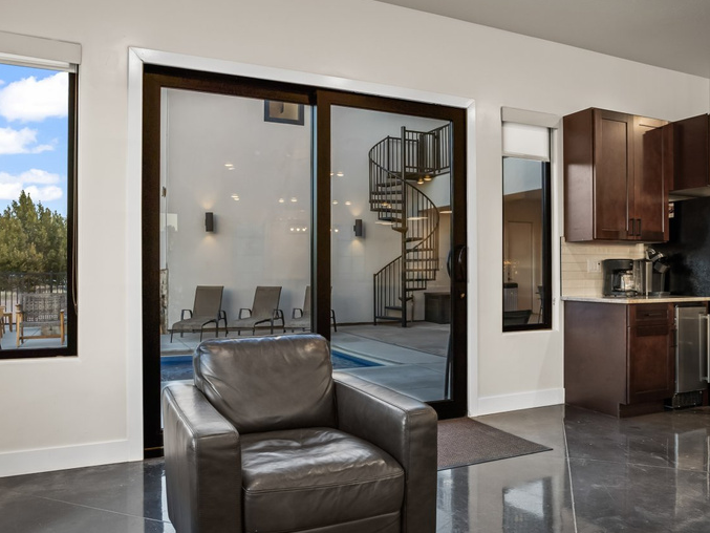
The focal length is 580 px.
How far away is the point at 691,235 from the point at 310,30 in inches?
147

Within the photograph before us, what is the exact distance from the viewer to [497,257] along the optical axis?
476 cm

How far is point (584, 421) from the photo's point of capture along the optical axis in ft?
14.5

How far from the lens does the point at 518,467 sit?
3.36 meters

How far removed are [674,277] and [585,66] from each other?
2.08 m

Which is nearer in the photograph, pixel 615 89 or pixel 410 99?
pixel 410 99

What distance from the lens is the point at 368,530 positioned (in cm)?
203

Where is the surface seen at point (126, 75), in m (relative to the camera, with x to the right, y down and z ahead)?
(-1.39, -1.17, 3.53)

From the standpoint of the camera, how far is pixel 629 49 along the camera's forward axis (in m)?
5.22

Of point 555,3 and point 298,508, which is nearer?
point 298,508

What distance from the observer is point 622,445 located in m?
3.78

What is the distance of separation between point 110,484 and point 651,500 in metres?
2.77

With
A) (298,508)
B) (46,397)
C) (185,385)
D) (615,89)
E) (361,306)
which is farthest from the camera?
(615,89)

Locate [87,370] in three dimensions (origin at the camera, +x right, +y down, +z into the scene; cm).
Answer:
(-158, 62, 339)

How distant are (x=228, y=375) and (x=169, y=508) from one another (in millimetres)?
606

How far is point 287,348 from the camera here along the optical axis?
8.91 ft

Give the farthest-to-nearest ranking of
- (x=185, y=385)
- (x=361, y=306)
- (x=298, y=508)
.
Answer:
(x=361, y=306), (x=185, y=385), (x=298, y=508)

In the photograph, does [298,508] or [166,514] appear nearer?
[298,508]

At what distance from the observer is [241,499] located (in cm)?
186

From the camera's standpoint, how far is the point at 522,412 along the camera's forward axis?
469cm

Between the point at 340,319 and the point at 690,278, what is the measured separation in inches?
128

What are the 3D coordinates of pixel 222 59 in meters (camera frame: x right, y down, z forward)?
(-0.86, -1.35, 3.78)

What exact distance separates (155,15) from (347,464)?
9.92ft
